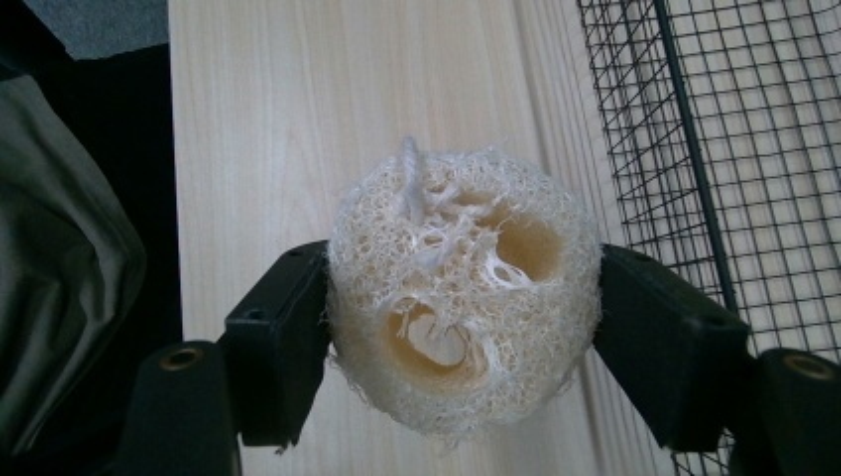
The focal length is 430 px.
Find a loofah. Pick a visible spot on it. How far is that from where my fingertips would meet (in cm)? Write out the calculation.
Where the fingertips would meet: pixel (453, 262), depth ≈ 11.2 cm
Loofah: pixel (465, 254), depth ≈ 7.5 cm
Ahead = object depth − fingertip depth = 7.5 − 11.2 = -3.7 cm
Right of the fingertips ≈ -0.1 cm
Down from the fingertips ≈ -0.4 cm
Total distance = √(ahead² + right² + down²) = √((-3.7)² + (-0.1)² + (-0.4)²) = 3.7 cm
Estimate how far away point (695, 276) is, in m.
0.227
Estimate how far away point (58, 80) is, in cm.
35.1
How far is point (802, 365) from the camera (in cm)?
6.1
